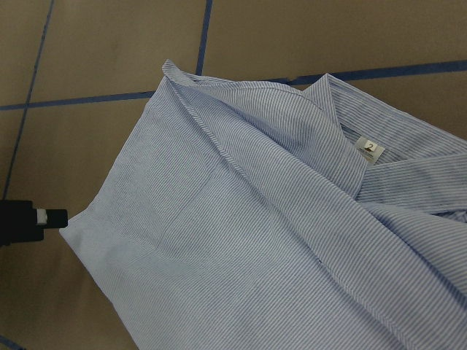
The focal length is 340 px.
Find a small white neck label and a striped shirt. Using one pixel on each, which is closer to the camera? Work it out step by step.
Small white neck label: pixel (370, 149), depth ≈ 31.4 cm
Striped shirt: pixel (241, 227), depth ≈ 35.4 cm
Compare the depths: 31.4 < 35.4
Closer: small white neck label
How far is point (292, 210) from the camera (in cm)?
32.7
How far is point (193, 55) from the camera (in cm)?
45.1
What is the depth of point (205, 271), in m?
0.364
